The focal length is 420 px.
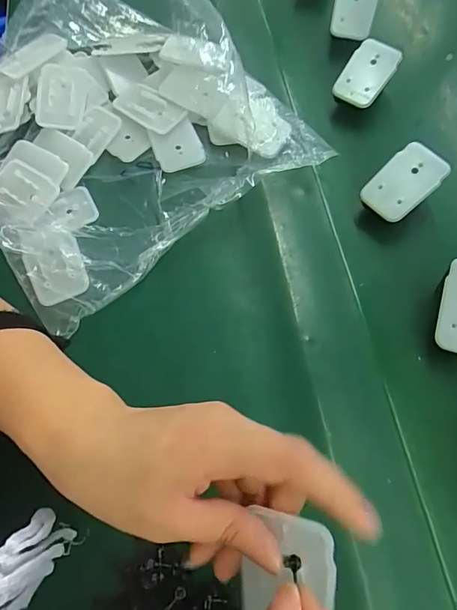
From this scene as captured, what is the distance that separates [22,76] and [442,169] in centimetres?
39.5

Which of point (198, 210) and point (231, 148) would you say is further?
point (231, 148)

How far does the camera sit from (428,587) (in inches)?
10.03

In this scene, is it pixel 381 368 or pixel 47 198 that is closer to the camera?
pixel 381 368

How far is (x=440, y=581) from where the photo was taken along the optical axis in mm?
259

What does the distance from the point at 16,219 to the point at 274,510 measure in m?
0.305

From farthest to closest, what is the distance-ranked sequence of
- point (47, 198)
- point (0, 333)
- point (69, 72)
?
point (69, 72) → point (47, 198) → point (0, 333)

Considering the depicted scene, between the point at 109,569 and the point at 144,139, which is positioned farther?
the point at 144,139

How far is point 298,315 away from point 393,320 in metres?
0.075

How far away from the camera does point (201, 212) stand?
1.120ft

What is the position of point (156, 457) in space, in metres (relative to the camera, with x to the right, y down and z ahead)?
(-0.031, 0.065, 0.180)

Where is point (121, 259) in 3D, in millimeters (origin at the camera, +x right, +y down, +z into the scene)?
(-87, -37, 343)

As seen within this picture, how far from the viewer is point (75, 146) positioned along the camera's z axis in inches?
15.23

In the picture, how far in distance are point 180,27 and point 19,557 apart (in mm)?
381

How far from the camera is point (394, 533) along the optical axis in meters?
0.265

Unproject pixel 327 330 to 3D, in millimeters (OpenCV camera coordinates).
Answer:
(77, 20, 327)

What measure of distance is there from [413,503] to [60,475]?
22.2 centimetres

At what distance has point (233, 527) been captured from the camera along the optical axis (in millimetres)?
188

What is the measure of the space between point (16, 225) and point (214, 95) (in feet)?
0.686

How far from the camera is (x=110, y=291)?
336mm

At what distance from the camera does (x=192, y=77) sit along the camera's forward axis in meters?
0.390

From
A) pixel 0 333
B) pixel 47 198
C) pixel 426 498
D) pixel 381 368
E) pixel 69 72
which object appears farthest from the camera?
pixel 69 72

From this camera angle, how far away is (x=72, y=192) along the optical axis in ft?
1.251
